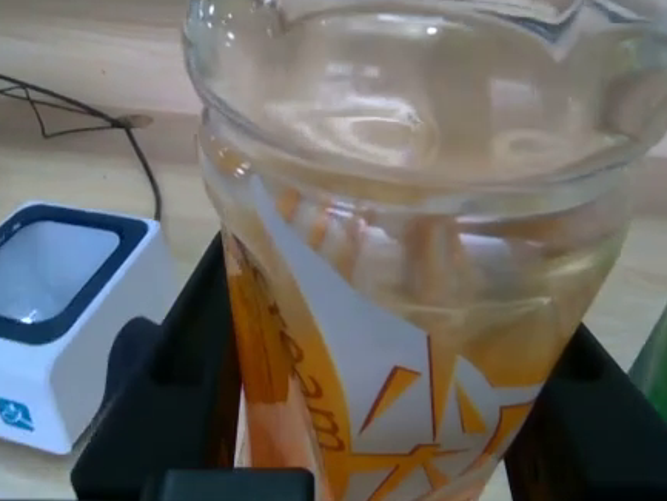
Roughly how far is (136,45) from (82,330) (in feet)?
1.533

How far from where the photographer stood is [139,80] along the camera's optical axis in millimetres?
614

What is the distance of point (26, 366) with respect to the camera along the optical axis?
0.705 ft

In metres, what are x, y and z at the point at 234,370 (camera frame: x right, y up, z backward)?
(-0.018, -0.021, -0.090)

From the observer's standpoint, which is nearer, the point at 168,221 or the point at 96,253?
the point at 96,253

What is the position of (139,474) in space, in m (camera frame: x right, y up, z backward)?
(-0.025, -0.029, -0.066)

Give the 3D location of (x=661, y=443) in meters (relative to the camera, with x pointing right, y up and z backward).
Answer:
(0.046, -0.027, -0.071)

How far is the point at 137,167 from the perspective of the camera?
503mm

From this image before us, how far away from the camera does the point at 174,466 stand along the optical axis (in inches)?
2.63

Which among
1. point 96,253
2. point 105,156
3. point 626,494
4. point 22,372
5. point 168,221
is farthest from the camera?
point 105,156

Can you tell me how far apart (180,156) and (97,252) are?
0.273 metres

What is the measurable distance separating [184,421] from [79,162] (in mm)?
512

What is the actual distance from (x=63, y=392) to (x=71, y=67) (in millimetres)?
534

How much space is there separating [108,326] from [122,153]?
0.331m

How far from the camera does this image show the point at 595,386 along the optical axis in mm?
81

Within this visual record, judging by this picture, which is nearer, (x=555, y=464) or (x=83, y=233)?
(x=555, y=464)

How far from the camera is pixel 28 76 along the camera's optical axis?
0.641 metres

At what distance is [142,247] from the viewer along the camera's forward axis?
0.895 ft

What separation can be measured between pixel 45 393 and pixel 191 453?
185mm

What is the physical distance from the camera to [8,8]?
1.931 feet

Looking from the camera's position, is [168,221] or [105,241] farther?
[168,221]

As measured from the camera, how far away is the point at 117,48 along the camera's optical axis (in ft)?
1.953

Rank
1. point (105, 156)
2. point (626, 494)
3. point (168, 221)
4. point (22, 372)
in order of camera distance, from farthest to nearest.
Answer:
point (105, 156)
point (168, 221)
point (22, 372)
point (626, 494)
